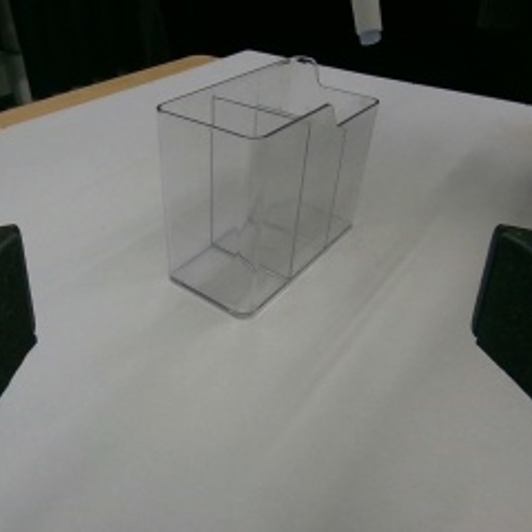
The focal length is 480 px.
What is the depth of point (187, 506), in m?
0.18
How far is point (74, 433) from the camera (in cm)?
20.2
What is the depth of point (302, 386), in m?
0.22
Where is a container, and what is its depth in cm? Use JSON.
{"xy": [262, 185], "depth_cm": 21.3}
